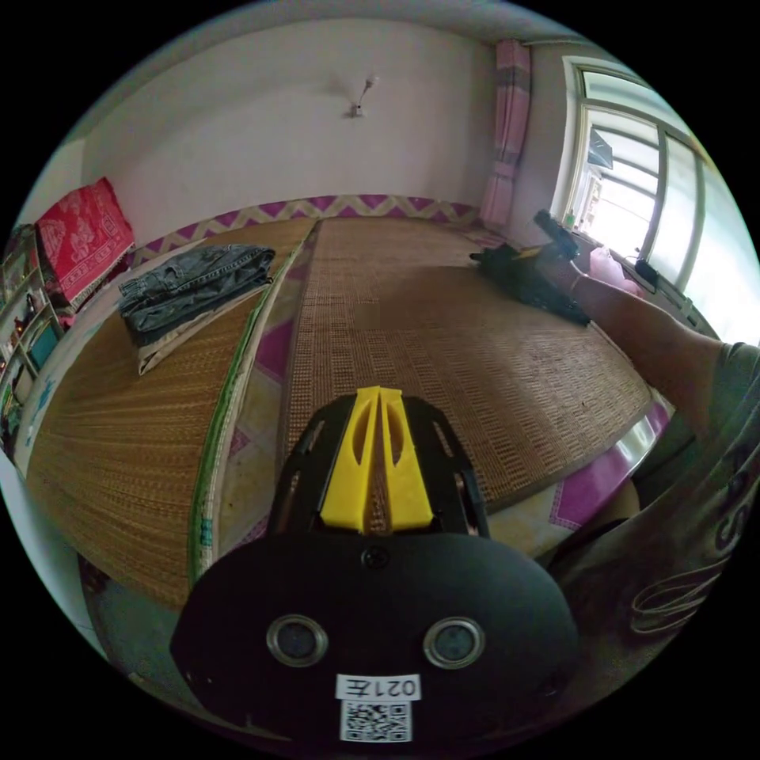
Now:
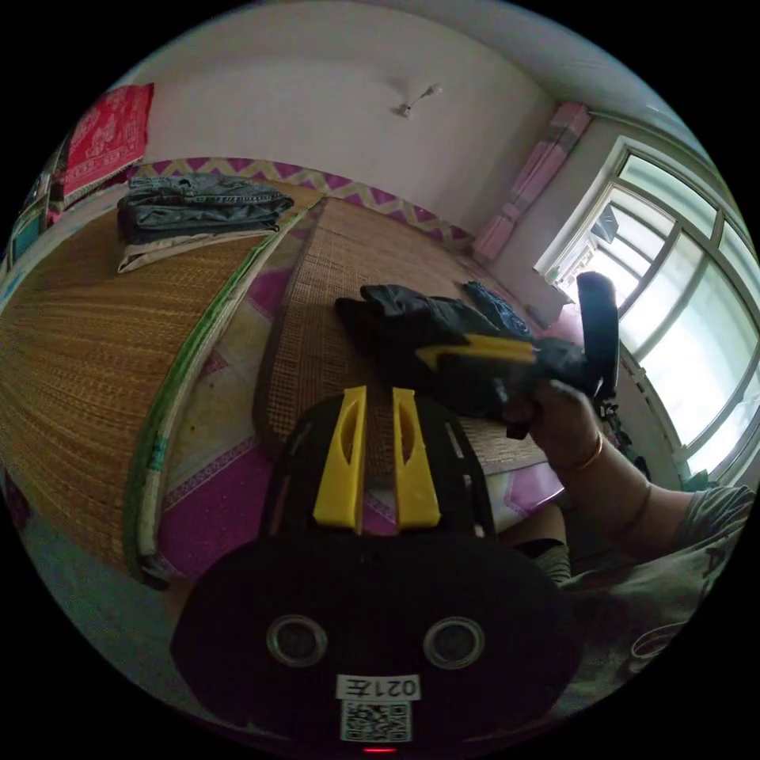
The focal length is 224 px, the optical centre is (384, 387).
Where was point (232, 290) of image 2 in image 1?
[239, 364]
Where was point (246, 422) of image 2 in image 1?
[272, 492]
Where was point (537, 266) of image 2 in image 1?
[551, 216]
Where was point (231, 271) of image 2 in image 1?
[235, 344]
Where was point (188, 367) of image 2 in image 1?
[215, 454]
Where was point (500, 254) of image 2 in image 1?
[510, 216]
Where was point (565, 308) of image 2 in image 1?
[593, 254]
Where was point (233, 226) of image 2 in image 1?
[228, 295]
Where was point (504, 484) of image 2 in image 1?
[550, 499]
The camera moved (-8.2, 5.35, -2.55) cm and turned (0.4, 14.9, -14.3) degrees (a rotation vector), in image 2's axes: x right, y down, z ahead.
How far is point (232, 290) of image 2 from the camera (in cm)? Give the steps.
In image 1: (239, 364)
Lens distortion: too large to triangulate
Estimated depth ≈ 33.7 cm
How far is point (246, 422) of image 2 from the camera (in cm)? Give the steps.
In image 1: (272, 492)
Lens distortion: too large to triangulate
Estimated depth ≈ 24.0 cm
